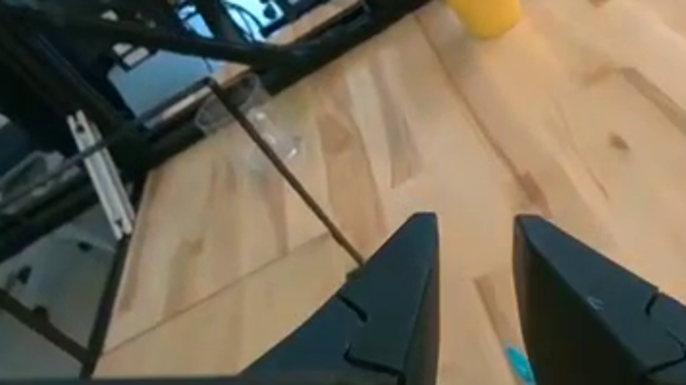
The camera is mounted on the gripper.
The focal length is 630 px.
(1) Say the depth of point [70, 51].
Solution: 28.9 in.
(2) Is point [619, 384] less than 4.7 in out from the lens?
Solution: Yes.
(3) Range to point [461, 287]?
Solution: 15.8 in.
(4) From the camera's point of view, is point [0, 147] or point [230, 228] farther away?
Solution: Point [0, 147].
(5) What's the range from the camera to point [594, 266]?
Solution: 3.2 in.
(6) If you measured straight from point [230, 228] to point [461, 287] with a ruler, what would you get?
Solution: 10.8 in.
